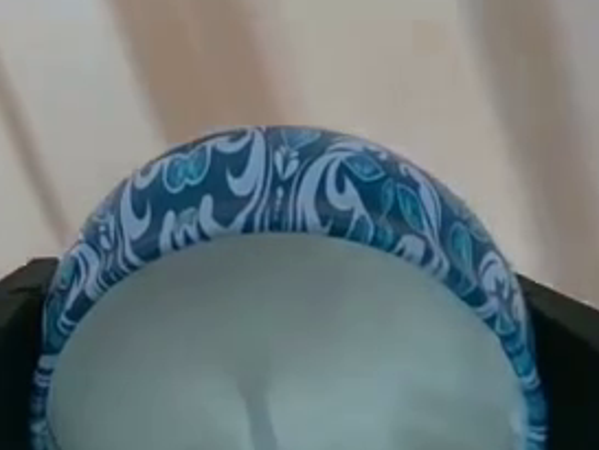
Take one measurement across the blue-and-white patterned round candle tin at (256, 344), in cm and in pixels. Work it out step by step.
Physical size: about 5.7 cm
Edge pixels: (42, 344), (534, 344)
Apparent size = 534 - 42 = 492 px
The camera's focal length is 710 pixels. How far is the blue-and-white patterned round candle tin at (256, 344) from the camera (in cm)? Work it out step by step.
Depth = focal length * physical size / apparent size = 710 * 5.7 / 492 = 8.2 cm
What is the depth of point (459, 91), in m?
0.188
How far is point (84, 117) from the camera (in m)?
0.206
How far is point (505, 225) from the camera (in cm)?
19.6
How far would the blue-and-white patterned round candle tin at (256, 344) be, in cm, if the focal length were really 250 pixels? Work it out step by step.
Depth = focal length * physical size / apparent size = 250 * 5.7 / 492 = 2.9 cm
